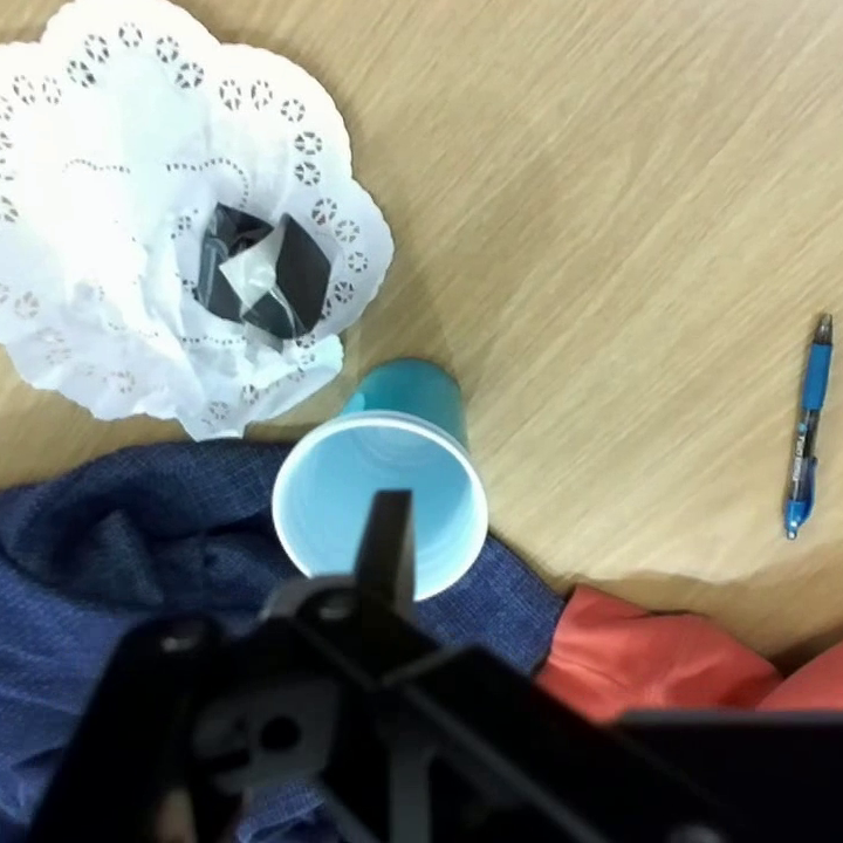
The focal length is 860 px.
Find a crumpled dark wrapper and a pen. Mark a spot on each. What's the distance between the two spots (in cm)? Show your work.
Crumpled dark wrapper: pixel (297, 274), depth: about 42.8 cm
Pen: pixel (809, 399), depth: about 46.9 cm
Offset in the image plane: about 27.7 cm
Depth offset = 46.9 - 42.8 = 4.1 cm
Straight-line distance = sqrt(offset in the image plane^2 + depth offset^2) = sqrt(27.7^2 + 4.1^2) = 28.0 cm
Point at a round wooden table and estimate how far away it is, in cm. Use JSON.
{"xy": [614, 175], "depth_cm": 43.6}
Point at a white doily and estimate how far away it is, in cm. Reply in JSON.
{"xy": [98, 223], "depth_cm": 44.2}
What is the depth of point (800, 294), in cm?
45.9
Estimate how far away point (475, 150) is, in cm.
43.3
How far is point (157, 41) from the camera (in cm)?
41.3
